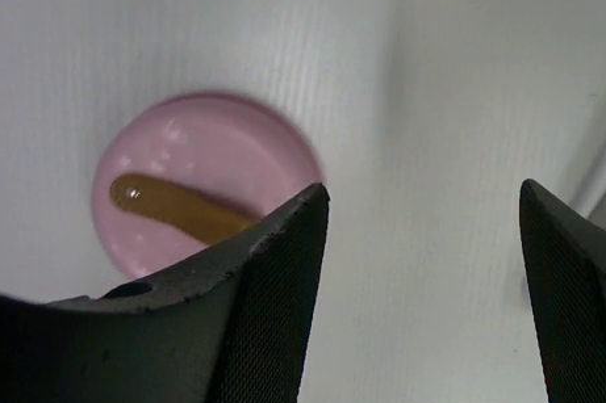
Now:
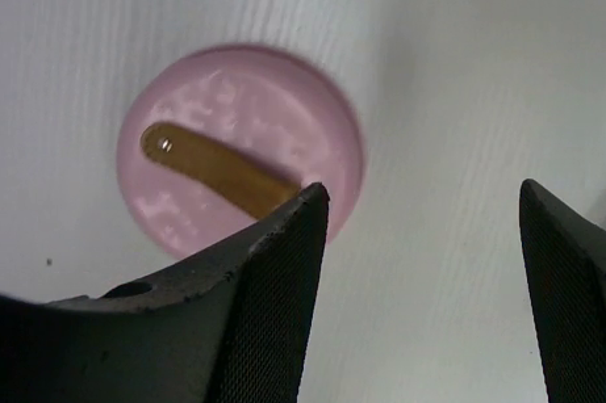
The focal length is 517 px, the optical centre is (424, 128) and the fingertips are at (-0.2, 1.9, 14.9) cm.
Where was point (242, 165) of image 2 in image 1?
[206, 205]
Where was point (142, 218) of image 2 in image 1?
[120, 260]
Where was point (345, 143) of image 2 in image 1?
[303, 175]
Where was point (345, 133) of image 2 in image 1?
[303, 166]
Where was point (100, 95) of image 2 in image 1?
[72, 153]
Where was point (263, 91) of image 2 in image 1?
[223, 135]
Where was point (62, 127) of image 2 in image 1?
[40, 186]
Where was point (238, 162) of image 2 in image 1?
[202, 202]
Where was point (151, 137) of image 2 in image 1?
[120, 187]
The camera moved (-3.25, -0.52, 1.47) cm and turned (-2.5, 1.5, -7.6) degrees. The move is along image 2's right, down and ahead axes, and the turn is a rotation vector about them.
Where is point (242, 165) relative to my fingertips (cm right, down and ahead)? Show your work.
Same point in image 1: (206, 205)
Lens distortion: small
With the camera's turn undone = (206, 205) rotated by (2.5, -1.5, 7.6) degrees = (184, 152)
Disparity in x = 184 - 242 = -58 px
Pixels from centre = 184 - 424 = -240 px
Depth = (focal length · move right - pixels from centre · move ahead) / disparity = (517 · (-3.25) - (-240) · 1.47) / (-58) = (-1680.25 - (-352.8)) / (-58) = -1327.45 / (-58) = 22.9 cm
Right of the camera = (x - centre x) · depth / focal length = (242 - 424) · 22.9 / 517 = -8.1 cm
Down from the camera = (y - centre y) · depth / focal length = (165 - 128) · 22.9 / 517 = 1.6 cm
From the fingertips = (right, down, depth) - fingertips = (-8.1, 1.6, 22.9) - (-0.2, 1.9, 14.9) = (-7.9, -0.3, 8.0) cm
Is that point where the fingertips would close? no
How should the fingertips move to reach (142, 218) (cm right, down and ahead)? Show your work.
Same point in image 1: (120, 260)
Lens distortion: small
With the camera's turn undone = (120, 260) rotated by (2.5, -1.5, 7.6) degrees = (91, 196)
Disparity in x = 91 - 142 = -51 px
Pixels from centre = 91 - 424 = -333 px
Depth = (focal length · move right - pixels from centre · move ahead) / disparity = (517 · (-3.25) - (-333) · 1.47) / (-51) = (-1680.25 - (-489.51)) / (-51) = -1190.74 / (-51) = 23.3 cm
Right of the camera = (x - centre x) · depth / focal length = (142 - 424) · 23.3 / 517 = -12.7 cm
Down from the camera = (y - centre y) · depth / focal length = (218 - 128) · 23.3 / 517 = 4.1 cm
From the fingertips = (right, down, depth) - fingertips = (-12.7, 4.1, 23.3) - (-0.2, 1.9, 14.9) = (-12.5, 2.2, 8.4) cm
Is that point where the fingertips would close? no
